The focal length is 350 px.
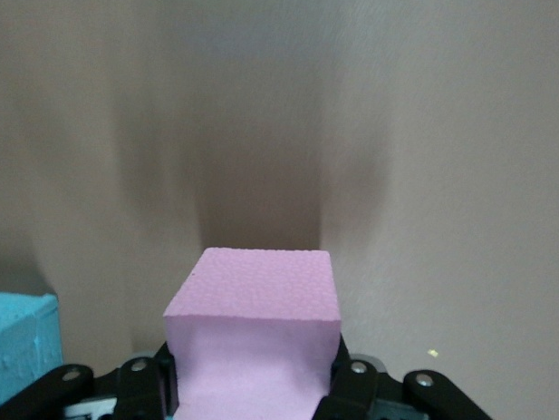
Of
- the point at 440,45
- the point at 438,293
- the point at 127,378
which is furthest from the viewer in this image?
the point at 438,293

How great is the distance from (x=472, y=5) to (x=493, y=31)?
0.62 inches

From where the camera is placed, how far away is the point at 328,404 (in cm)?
9.0

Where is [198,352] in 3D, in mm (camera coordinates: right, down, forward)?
(-28, 49, 120)

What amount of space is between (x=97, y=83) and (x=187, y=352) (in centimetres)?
15.3

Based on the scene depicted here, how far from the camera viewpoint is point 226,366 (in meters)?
0.120

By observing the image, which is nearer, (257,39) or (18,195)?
(257,39)

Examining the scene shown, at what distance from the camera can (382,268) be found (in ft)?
0.642

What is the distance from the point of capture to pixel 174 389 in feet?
0.413

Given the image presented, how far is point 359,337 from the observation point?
205mm

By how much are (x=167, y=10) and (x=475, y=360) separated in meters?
0.257

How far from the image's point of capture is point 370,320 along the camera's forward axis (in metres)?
0.203

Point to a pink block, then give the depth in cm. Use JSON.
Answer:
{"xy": [252, 341], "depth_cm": 11.8}

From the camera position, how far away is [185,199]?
199mm

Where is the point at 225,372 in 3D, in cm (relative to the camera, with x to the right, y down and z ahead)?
(-1.9, 5.6, 12.1)

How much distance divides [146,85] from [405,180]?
0.483ft

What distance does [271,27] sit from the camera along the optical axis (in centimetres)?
17.7

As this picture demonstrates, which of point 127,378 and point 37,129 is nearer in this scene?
point 127,378
